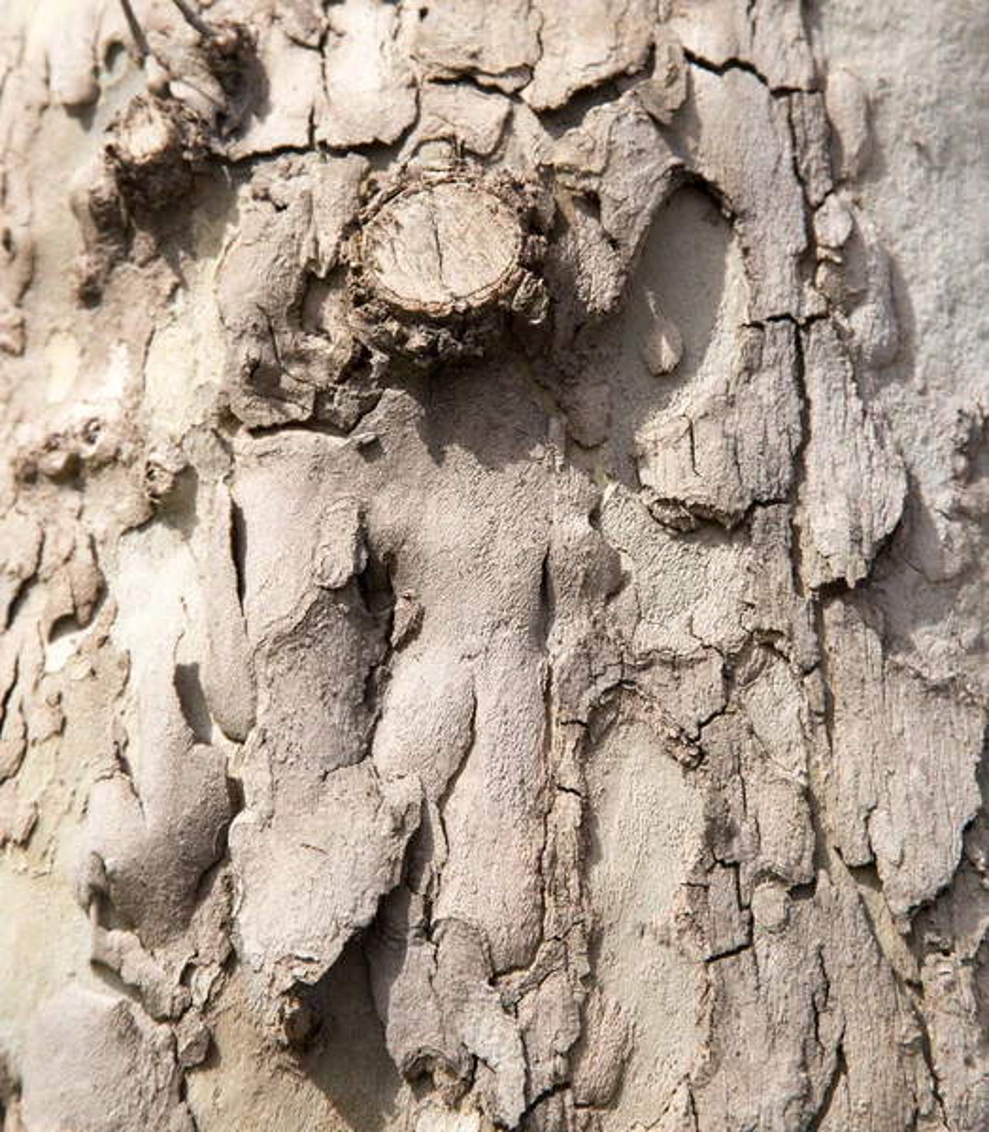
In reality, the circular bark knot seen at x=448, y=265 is 4.6 centimeters wide.
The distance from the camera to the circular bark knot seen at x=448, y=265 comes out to 43.2 centimeters.
